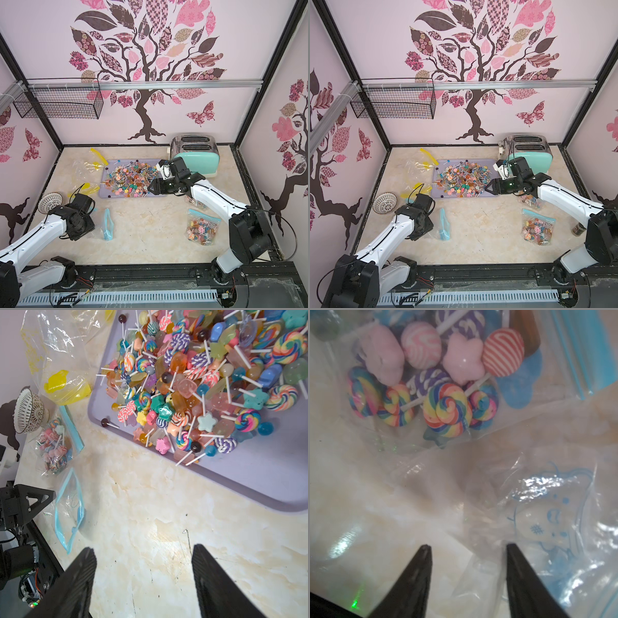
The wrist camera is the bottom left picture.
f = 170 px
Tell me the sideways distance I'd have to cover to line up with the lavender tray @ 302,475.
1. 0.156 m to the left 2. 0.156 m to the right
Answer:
2
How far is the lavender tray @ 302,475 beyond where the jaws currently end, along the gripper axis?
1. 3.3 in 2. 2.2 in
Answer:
1
